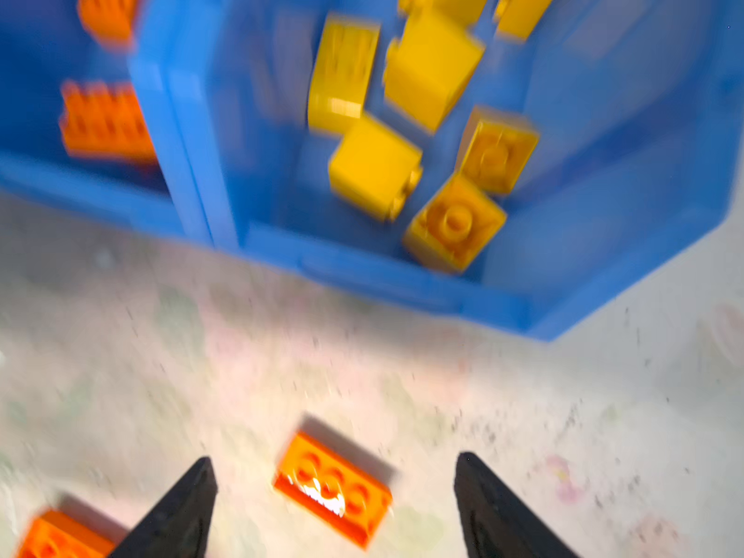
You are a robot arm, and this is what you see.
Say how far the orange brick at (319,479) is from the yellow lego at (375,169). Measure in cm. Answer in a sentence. distance from the orange brick at (319,479) to the yellow lego at (375,169) is roughly 16.7 centimeters
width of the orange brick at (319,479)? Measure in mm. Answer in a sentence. For the orange brick at (319,479), the width is 34 millimeters.
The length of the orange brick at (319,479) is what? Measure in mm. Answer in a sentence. The estimated length of the orange brick at (319,479) is 65 millimeters.
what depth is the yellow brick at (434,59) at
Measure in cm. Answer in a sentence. From where the picture was taken, the yellow brick at (434,59) is about 17.0 centimeters away.
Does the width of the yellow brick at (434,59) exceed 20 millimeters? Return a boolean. True
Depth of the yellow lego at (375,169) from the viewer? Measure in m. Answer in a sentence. The depth of the yellow lego at (375,169) is 0.168 meters.
